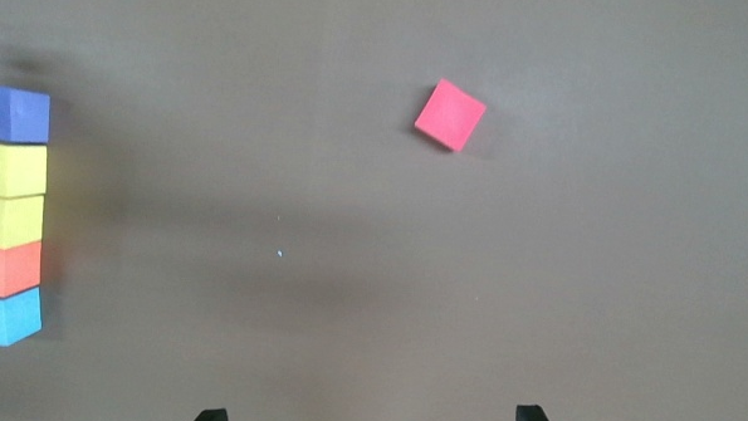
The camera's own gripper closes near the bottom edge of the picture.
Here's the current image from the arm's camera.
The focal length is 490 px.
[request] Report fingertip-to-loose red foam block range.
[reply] 443 millimeters.
